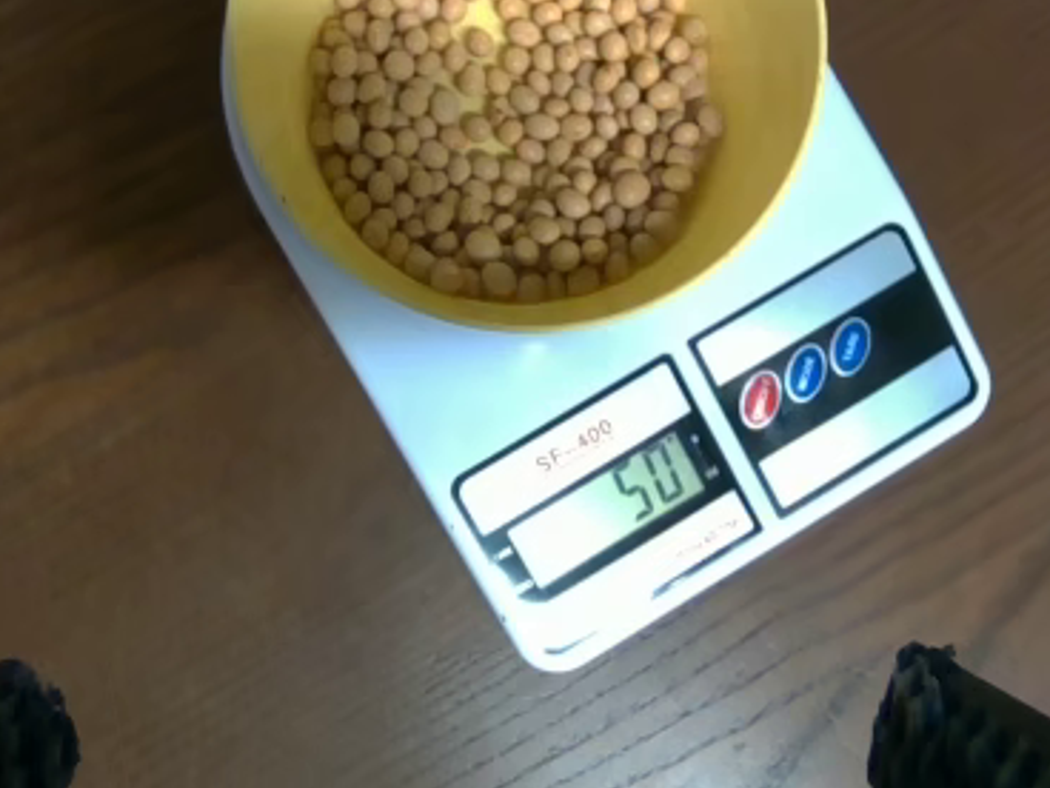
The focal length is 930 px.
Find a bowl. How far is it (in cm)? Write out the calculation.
Location: (757, 32)
Endpoints: (238, 102), (817, 102)
Size in the image = 817 - 238 = 579 px
Real size: about 11.8 cm
Distance from the camera = focal length * real size / size in the image = 930 * 11.8 / 579 = 19.0 cm
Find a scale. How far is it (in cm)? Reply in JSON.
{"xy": [871, 189], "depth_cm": 24.9}
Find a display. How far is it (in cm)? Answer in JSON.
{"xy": [629, 481], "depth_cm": 24.5}
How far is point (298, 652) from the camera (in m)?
0.257
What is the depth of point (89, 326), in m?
0.257
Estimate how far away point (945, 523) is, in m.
0.271
